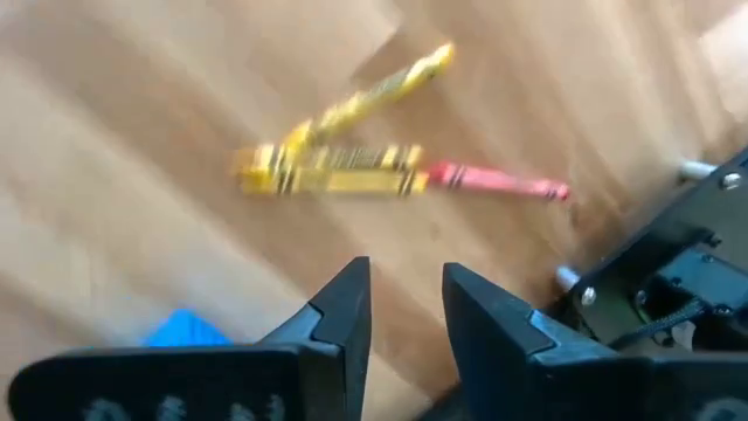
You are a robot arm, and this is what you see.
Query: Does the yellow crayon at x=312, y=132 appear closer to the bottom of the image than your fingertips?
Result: no
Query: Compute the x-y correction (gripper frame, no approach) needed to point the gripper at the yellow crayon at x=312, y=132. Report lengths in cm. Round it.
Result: left by 4 cm; up by 3 cm
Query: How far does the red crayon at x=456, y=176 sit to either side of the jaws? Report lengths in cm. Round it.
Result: right by 3 cm
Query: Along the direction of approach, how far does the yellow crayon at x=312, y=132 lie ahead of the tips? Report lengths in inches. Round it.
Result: approximately 4 in
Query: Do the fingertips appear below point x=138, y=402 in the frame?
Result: no
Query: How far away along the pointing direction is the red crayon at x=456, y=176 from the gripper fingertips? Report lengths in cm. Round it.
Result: approximately 11 cm
